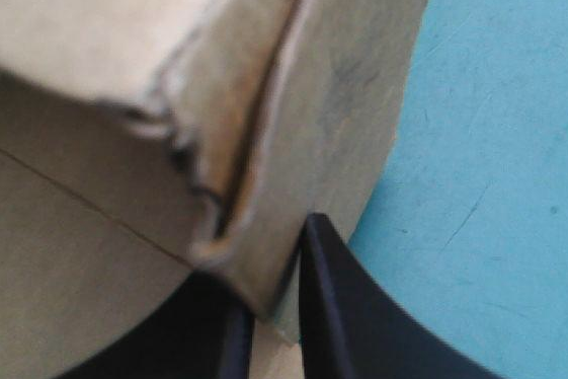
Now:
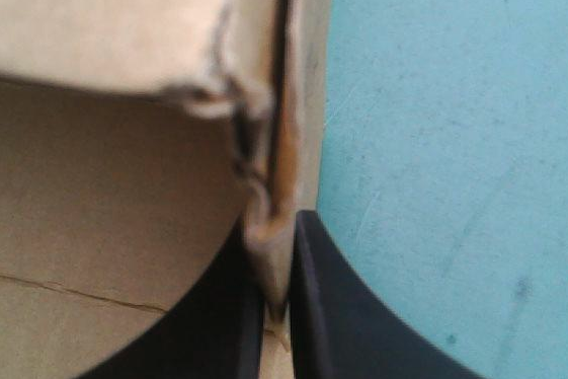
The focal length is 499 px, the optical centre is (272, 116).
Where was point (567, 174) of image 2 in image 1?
out of view
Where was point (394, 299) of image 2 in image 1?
[504, 176]
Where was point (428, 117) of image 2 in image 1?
[535, 42]
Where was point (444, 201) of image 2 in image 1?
[550, 105]
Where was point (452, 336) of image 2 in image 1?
[556, 207]
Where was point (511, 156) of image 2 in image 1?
out of view
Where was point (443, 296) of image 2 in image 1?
[549, 176]
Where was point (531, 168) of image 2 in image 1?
out of view
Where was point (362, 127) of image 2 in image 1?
[476, 46]
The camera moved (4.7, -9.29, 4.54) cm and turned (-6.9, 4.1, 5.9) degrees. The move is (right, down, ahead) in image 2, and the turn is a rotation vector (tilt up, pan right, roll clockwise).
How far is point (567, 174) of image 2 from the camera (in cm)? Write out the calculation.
In image 1: out of view, so can't triangulate
Estimated depth ≈ 23.2 cm
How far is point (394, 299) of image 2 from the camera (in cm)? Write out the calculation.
In image 1: (504, 176)
Lens distortion: small
With the camera's turn undone = (504, 176) rotated by (6.9, -4.1, -5.9) degrees = (463, 93)
Shift in y = 93 - 299 = -206 px
Pixels from centre = 93 - 116 = -23 px
Depth = (focal length · move down - pixels from centre · move ahead) / shift = (499 · (-9.29) - (-23) · 4.54) / (-206) = (-4635.71 - (-104.42)) / (-206) = -4531.29 / (-206) = 22.0 cm
